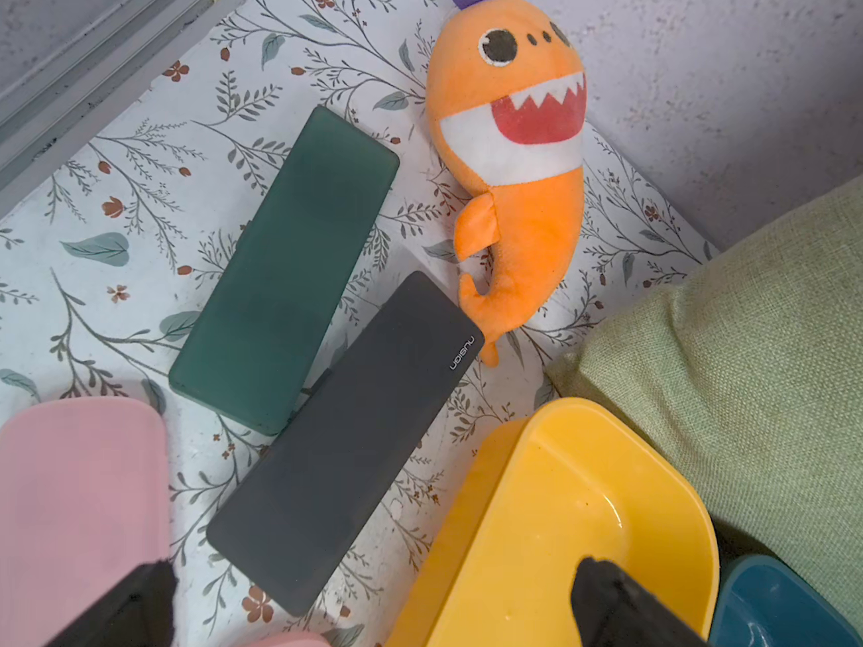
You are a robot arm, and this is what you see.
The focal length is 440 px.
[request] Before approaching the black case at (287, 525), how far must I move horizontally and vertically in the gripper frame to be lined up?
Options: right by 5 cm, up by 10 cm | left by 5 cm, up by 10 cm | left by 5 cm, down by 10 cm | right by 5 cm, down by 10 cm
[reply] left by 5 cm, down by 10 cm
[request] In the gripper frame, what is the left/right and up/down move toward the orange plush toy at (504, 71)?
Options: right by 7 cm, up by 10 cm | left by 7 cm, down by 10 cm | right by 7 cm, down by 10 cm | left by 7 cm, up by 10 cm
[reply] right by 7 cm, up by 10 cm
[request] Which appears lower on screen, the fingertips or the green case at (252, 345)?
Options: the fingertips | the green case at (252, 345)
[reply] the fingertips
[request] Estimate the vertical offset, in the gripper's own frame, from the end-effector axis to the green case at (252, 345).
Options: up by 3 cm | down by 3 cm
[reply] down by 3 cm
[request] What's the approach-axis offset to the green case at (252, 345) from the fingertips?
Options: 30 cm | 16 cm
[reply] 16 cm
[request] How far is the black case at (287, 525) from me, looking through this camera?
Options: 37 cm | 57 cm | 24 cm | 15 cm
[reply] 24 cm
